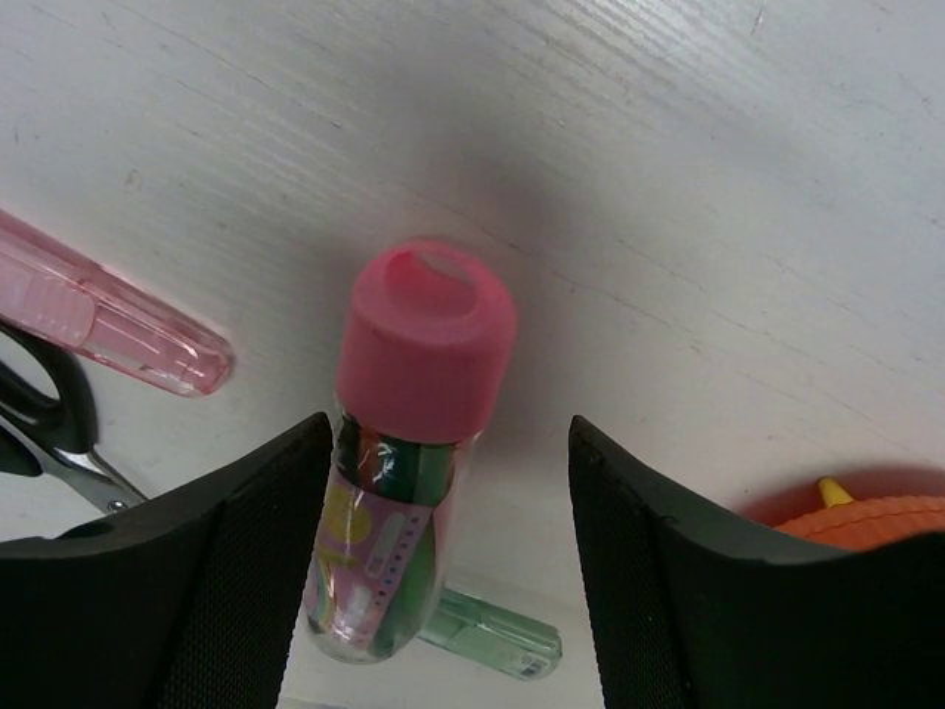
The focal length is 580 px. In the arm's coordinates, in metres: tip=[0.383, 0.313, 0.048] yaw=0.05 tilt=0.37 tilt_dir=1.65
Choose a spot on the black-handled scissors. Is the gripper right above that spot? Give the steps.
Black-handled scissors: at (47, 435)
Going straight down, the gripper lands at: (448, 427)
Error right in the image ~ -0.132 m
Error up in the image ~ -0.024 m
Image right, in the arm's axes = (cos(yaw), sin(yaw)) = (cos(0.05), sin(0.05)) = (0.999, 0.050)
Image up, in the arm's axes = (-sin(yaw), cos(yaw)) = (-0.050, 0.999)
Move = error right * image right + error up * image up = -0.132 * (0.999, 0.050) + (-0.024) * (-0.050, 0.999) = (-0.131, -0.031) m
New position = tip + move = (0.383, 0.313) + (-0.131, -0.031) = (0.252, 0.282) m
Distance to move = sqrt((-0.131)**2 + (-0.031)**2) = 0.135 m
Lined up (within 0.02 m)? 0.135 >= 0.02, so no
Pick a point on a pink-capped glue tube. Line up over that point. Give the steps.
Pink-capped glue tube: at (61, 296)
Going straight down, the gripper lands at: (448, 427)
Error right in the image ~ -0.104 m
Error up in the image ~ 0.028 m
Image right, in the arm's axes = (cos(yaw), sin(yaw)) = (cos(0.05), sin(0.05)) = (0.999, 0.050)
Image up, in the arm's axes = (-sin(yaw), cos(yaw)) = (-0.050, 0.999)
Move = error right * image right + error up * image up = -0.104 * (0.999, 0.050) + 0.028 * (-0.050, 0.999) = (-0.105, 0.023) m
New position = tip + move = (0.383, 0.313) + (-0.105, 0.023) = (0.278, 0.336) m
Distance to move = sqrt((-0.105)**2 + 0.023**2) = 0.107 m
Lined up already (within 0.02 m)? 0.107 >= 0.02, so no
